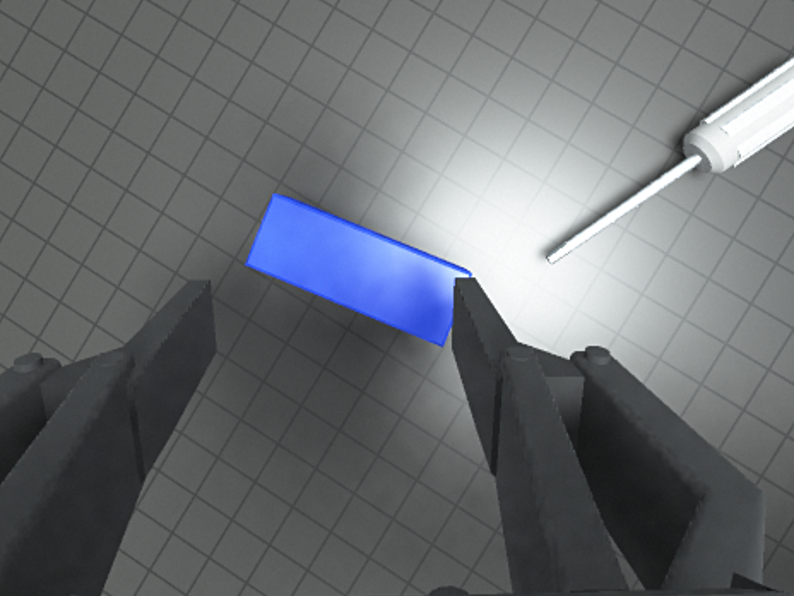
vertical error from the gripper axis to the screwdriver, wrist view (centimeters) = 4.4 up
the screwdriver left/right of gripper = right
depth at the block (centimeters) = 21.4
shift to point the fingers at the spot at (690, 362) (centimeters) = 14.9 right, then 5.6 down
